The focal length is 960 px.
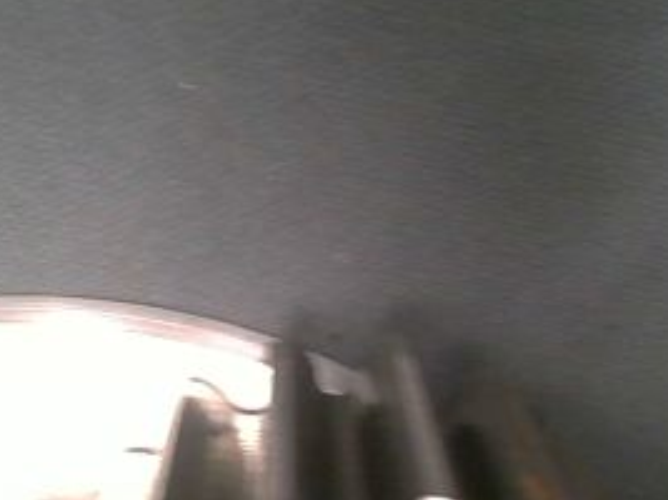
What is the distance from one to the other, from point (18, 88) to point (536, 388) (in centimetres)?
6.0

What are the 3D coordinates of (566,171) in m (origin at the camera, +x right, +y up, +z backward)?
(0.023, 0.008, -0.095)

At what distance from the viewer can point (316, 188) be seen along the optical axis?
9.4 centimetres

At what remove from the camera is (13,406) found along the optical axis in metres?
0.093

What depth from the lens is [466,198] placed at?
9.6 centimetres

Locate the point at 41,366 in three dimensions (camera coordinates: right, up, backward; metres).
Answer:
(-0.028, -0.011, -0.092)

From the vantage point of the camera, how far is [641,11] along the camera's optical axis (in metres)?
0.091

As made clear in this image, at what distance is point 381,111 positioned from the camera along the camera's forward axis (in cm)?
9.3

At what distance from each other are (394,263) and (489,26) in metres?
0.024

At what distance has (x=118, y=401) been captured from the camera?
0.306 ft

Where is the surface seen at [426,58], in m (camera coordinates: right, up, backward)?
(0.009, 0.017, -0.091)

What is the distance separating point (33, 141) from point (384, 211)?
3.4 cm

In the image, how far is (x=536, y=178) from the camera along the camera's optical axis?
0.095m

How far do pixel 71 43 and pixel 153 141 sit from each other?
0.011m

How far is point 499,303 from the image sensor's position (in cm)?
9.9

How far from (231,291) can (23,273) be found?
0.067ft

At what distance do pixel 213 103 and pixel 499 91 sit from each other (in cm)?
2.7

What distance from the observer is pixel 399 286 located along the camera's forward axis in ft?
0.321
